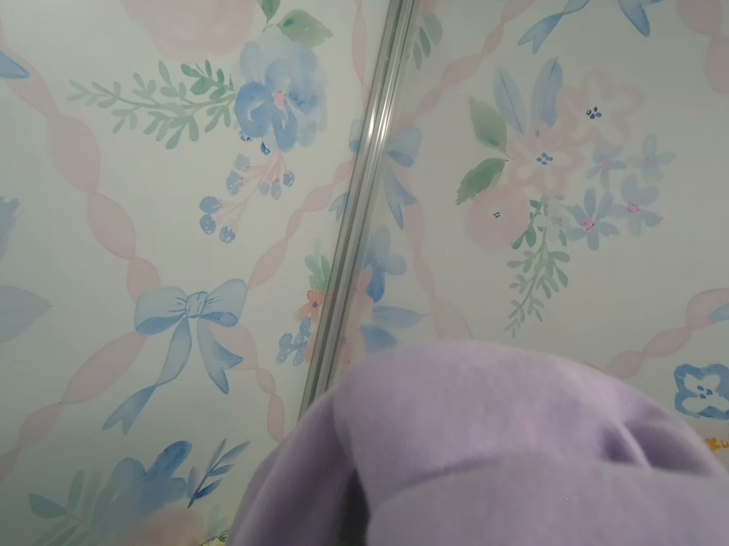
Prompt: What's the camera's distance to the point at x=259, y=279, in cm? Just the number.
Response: 59.9

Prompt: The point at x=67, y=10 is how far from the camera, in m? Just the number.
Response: 0.359

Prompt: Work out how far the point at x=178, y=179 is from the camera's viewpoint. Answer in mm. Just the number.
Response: 472

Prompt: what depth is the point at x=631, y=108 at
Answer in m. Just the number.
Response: 0.477

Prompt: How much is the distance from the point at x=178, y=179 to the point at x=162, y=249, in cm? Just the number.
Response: 7.4

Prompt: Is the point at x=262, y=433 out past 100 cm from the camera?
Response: no

